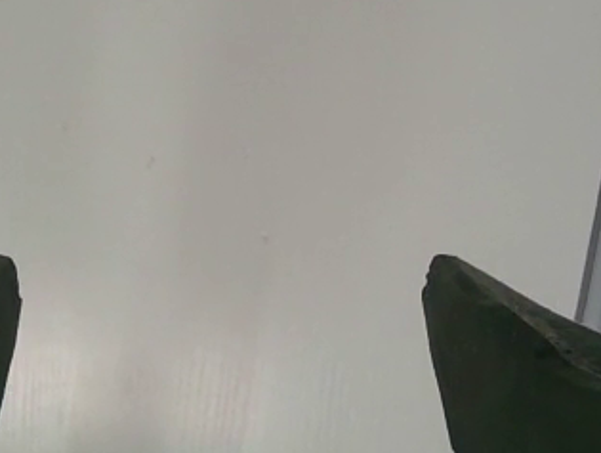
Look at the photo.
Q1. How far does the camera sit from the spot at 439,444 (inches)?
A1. Depth: 17.2 in.

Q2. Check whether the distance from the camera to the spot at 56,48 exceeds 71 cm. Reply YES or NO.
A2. NO.

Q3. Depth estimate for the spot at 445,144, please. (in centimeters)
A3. Its depth is about 39.8 cm.

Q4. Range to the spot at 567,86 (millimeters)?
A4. Around 401 mm.

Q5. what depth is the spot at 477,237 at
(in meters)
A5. Looks like 0.412 m.

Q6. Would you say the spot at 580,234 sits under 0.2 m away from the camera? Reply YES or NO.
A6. NO.

